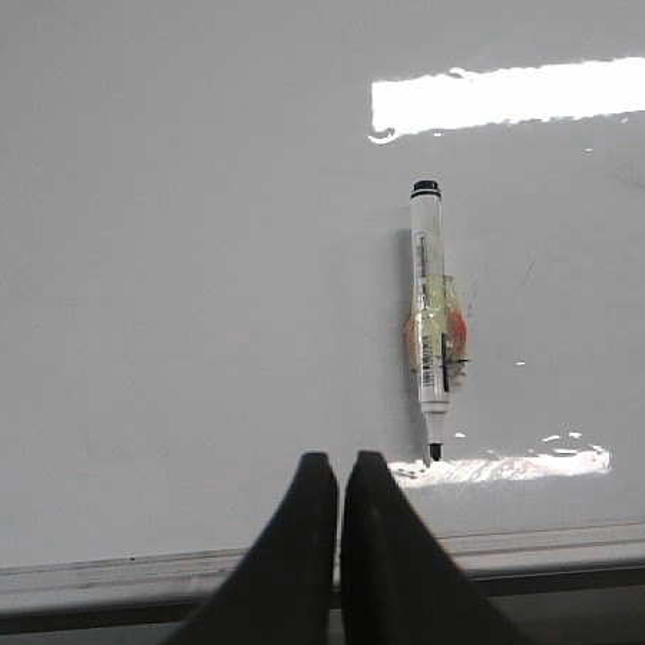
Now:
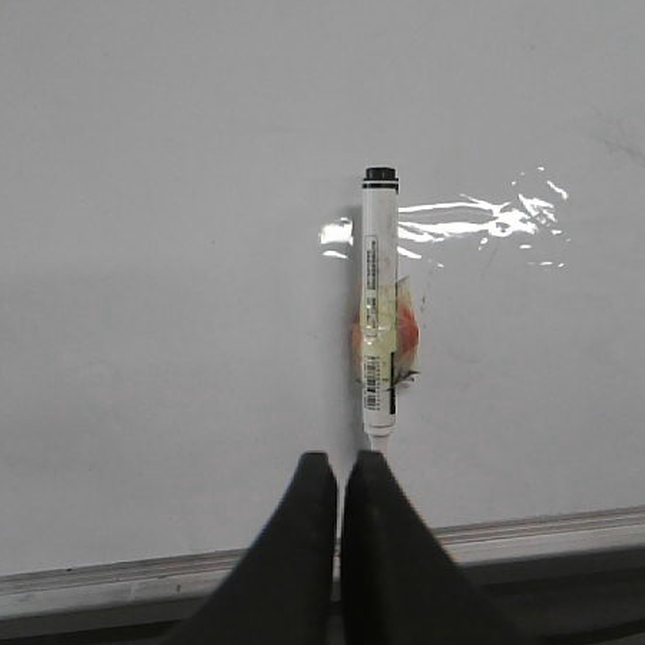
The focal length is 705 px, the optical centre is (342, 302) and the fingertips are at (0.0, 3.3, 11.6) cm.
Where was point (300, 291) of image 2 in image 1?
[358, 299]
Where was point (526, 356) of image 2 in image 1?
[572, 356]
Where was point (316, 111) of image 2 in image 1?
[369, 157]
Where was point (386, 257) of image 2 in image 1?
[433, 249]
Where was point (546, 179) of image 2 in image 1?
[573, 208]
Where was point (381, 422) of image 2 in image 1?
[436, 397]
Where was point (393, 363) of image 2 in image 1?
[444, 344]
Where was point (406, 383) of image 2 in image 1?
[458, 378]
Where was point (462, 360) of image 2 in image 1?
[510, 360]
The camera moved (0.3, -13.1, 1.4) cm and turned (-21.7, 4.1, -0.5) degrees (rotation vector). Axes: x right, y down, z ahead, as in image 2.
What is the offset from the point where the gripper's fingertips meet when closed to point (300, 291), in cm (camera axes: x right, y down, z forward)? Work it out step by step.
In image 1: (358, 299)
Lens distortion: small
Without the rotation = (358, 299) rotated by (21.7, -4.1, 0.5) degrees = (307, 18)
Disparity in y = 18 − 291 = -273 px
Pixels from centre = 18 − 302 = -284 px
Depth = (focal length × move down − pixels from centre × move ahead) ÷ disparity = (705 × (-13.1) − (-284) × 1.4) ÷ (-273) = (-9235.5 − (-397.6)) ÷ (-273) = -8837.9 ÷ (-273) = 32.4 cm
Right of the camera = (x − centre x) × depth ÷ focal length = (300 − 342) × 32.4 ÷ 705 = -1.9 cm
Down from the camera = (y − centre y) × depth ÷ focal length = (291 − 302) × 32.4 ÷ 705 = -0.5 cm
Offset = (right, down, depth) − fingertips = (-1.9, -0.5, 32.4) − (0.0, 3.3, 11.6) = (-1.9, -3.8, 20.8) cm
Between the fingers? no
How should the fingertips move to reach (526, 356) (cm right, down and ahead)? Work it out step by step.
In image 1: (572, 356)
Lens distortion: small
Without the rotation = (572, 356) rotated by (21.7, -4.1, 0.5) degrees = (526, 86)
Disparity in y = 86 − 356 = -270 px
Pixels from centre = 86 − 302 = -216 px
Depth = (focal length × move down − pixels from centre × move ahead) ÷ disparity = (705 × (-13.1) − (-216) × 1.4) ÷ (-270) = (-9235.5 − (-302.4)) ÷ (-270) = -8933.1 ÷ (-270) = 33.1 cm
Right of the camera = (x − centre x) × depth ÷ focal length = (526 − 342) × 33.1 ÷ 705 = 8.6 cm
Down from the camera = (y − centre y) × depth ÷ focal length = (356 − 302) × 33.1 ÷ 705 = 2.5 cm
Offset = (right, down, depth) − fingertips = (8.6, 2.5, 33.1) − (0.0, 3.3, 11.6) = (8.6, -0.8, 21.5) cm
Between the fingers? no
